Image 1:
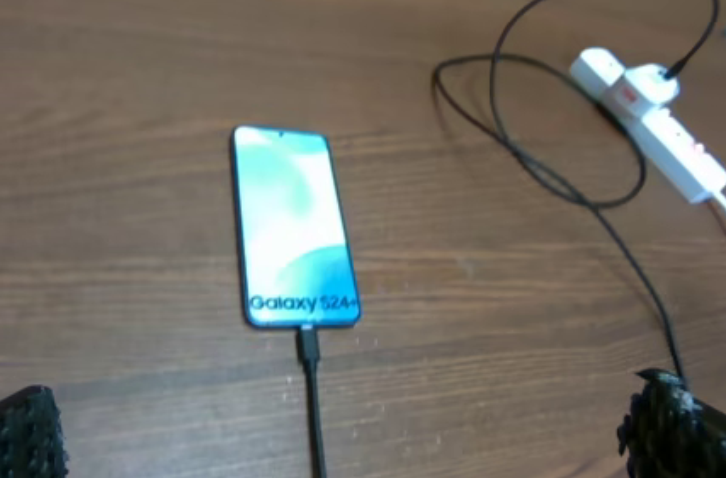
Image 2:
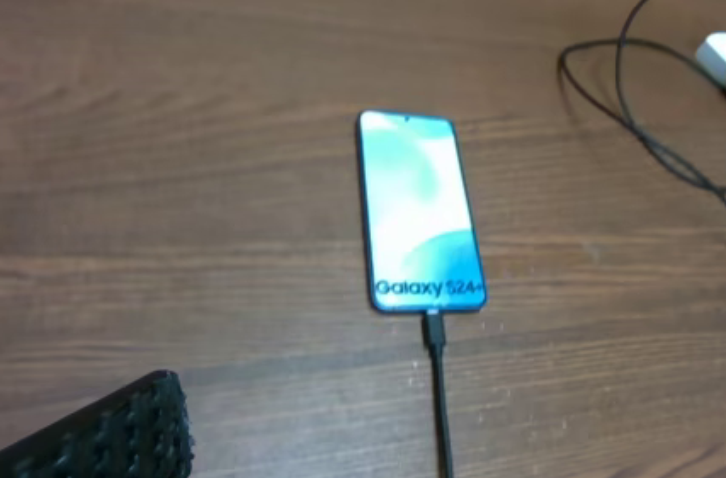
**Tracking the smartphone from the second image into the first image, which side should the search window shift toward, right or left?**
left

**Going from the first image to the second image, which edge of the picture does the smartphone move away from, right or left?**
left

